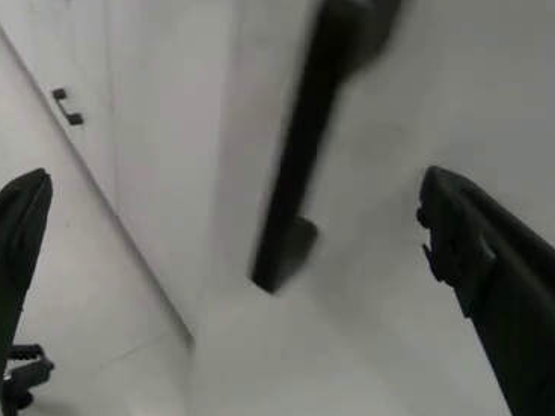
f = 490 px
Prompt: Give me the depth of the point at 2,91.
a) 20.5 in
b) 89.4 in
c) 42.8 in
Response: c

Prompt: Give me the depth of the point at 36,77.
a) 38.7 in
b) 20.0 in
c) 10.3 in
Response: a

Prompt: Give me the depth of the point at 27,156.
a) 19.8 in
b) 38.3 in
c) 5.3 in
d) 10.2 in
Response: b

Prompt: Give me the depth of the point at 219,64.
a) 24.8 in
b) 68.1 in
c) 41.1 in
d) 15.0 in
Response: d

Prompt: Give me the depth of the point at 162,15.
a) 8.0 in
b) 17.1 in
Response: b

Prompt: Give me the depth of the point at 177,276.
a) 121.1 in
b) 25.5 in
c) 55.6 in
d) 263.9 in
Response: b

